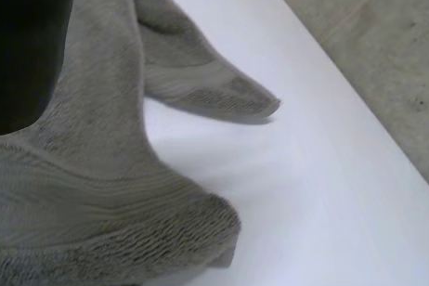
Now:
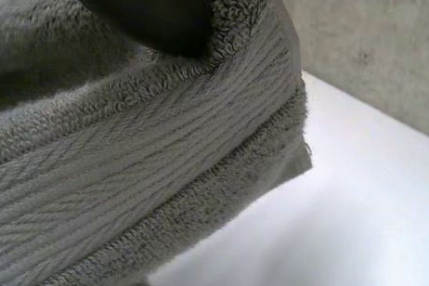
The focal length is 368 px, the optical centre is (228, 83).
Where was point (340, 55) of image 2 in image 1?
[396, 90]
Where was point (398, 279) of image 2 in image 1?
out of view
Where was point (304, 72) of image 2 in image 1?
[353, 91]
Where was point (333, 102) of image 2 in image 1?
[369, 134]
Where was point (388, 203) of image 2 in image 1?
[380, 262]
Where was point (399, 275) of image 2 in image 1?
out of view
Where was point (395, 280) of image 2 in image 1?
out of view
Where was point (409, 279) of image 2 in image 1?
out of view
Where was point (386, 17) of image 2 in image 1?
out of view
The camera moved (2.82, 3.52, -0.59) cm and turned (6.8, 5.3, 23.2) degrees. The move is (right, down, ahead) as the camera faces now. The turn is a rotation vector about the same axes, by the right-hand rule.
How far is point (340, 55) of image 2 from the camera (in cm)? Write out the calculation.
Match in image 1: (396, 90)
Lens distortion: small
With the camera's turn undone = (396, 90) rotated by (-6.8, -5.3, -23.2) degrees = (355, 74)
Shift in y = 74 − 55 = 19 px
Pixels from centre = 74 − 83 = -9 px
Depth = (focal length × move down − pixels from centre × move ahead) / shift = (368 × 3.52 − (-9) × (-0.59)) / 19 = (1295.36 − 5.31) / 19 = 1290.05 / 19 = 67.9 cm
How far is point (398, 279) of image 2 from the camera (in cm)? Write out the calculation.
Match in image 1: out of view, so can't triangulate
Estimated depth ≈ 31.9 cm
